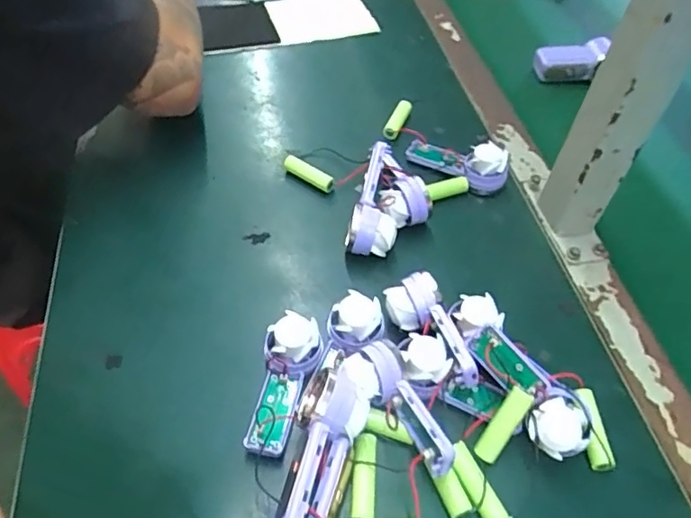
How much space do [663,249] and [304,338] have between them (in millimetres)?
385

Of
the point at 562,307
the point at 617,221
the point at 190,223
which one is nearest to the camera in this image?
the point at 562,307

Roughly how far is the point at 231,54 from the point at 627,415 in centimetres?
55.1

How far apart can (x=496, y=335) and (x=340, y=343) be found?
0.11m

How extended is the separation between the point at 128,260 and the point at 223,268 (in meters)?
0.08

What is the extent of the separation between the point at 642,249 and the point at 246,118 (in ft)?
1.40

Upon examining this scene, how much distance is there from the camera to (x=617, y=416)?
1.237ft

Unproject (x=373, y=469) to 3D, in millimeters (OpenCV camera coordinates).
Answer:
(17, 126, 330)

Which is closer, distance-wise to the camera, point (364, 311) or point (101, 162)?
point (364, 311)

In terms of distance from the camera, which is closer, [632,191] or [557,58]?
[632,191]

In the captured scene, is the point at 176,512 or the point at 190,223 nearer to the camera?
the point at 176,512

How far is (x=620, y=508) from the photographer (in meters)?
0.34

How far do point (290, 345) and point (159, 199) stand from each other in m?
0.23

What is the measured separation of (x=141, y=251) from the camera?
453 millimetres

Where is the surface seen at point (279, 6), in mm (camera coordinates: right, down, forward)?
(-92, -353, 770)

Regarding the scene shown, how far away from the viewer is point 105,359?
387 millimetres

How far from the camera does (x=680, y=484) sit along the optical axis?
0.35m

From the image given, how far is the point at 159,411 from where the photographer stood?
36.5 cm

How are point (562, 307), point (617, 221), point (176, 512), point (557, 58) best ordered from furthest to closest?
1. point (557, 58)
2. point (617, 221)
3. point (562, 307)
4. point (176, 512)

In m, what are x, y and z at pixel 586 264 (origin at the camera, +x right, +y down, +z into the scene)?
(0.199, 0.004, 0.455)

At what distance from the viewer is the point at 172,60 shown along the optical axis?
474 millimetres

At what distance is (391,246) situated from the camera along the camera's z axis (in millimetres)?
454

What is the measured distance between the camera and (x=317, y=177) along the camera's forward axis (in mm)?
509
